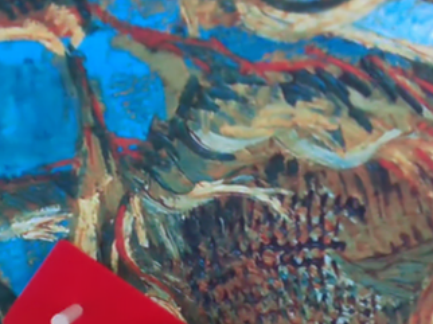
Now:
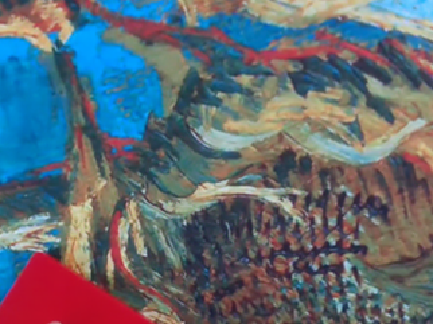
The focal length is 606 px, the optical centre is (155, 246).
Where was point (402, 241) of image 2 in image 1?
[376, 238]
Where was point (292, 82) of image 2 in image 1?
[283, 92]
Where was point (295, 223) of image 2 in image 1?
[282, 220]
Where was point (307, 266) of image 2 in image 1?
[292, 259]
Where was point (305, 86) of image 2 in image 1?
[294, 96]
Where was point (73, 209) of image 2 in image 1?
[81, 202]
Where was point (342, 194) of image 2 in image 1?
[324, 195]
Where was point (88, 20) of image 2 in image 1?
[98, 27]
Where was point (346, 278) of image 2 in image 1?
[326, 271]
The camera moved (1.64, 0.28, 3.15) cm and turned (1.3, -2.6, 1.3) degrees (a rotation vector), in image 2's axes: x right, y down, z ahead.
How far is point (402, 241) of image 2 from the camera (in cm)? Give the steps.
Match in image 1: (376, 238)
Lens distortion: small
With the camera's turn undone = (376, 238) rotated by (-1.3, 2.6, -1.3) degrees = (408, 246)
Shift in x = 408 - 402 = 6 px, too small to triangulate
Depth by eye ≈ 31.7 cm
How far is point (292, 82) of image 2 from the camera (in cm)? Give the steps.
Match in image 1: (283, 92)
Lens distortion: small
With the camera's turn undone = (283, 92) rotated by (-1.3, 2.6, -1.3) degrees = (308, 102)
Shift in y = 102 - 82 = 20 px
Pixels from centre = 102 - 246 = -144 px
Depth = (focal length * move down - pixels from centre * move ahead) / shift = (606 * 0.28 - (-144) * 3.15) / 20 = (169.68 - (-453.6)) / 20 = 623.28 / 20 = 31.2 cm
